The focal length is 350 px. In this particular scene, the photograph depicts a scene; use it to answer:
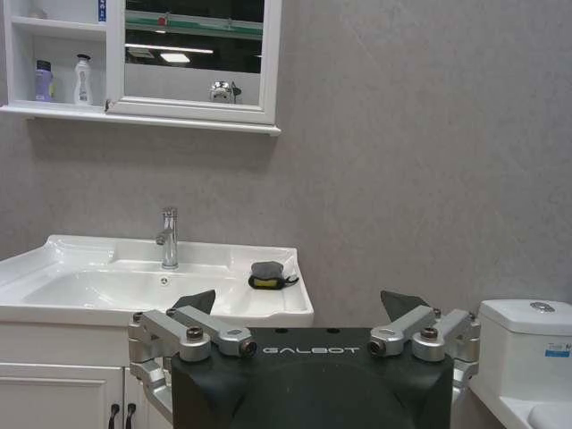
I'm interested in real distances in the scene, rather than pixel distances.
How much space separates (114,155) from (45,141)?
220mm

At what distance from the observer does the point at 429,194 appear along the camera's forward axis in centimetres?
119.0

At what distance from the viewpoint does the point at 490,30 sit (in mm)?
1117

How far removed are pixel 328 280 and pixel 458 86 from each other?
2.551 feet

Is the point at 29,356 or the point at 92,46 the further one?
the point at 92,46

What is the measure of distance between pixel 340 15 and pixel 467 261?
3.058 ft

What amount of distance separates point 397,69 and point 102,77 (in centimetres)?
93.3

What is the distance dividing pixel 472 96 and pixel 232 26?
799 mm

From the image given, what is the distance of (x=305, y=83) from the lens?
1114mm

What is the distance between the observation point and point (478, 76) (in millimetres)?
1138

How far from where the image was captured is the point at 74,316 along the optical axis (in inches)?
27.71

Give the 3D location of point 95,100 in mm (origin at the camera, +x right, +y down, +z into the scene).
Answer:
(-583, -365, 1085)

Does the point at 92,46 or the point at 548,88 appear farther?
the point at 548,88

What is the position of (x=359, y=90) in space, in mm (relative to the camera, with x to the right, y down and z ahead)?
(251, -408, 1126)

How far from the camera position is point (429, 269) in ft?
4.036

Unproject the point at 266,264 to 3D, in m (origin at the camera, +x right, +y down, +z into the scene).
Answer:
(-0.046, 0.142, 1.059)

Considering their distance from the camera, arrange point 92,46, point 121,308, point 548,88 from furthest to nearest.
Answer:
point 548,88, point 92,46, point 121,308

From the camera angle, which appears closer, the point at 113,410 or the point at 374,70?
the point at 113,410

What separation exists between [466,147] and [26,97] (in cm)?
138.8

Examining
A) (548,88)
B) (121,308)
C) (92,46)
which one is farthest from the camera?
(548,88)

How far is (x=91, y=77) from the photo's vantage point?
103.9 centimetres

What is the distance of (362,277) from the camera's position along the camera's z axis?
1.224 metres

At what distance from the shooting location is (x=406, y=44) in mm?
1111
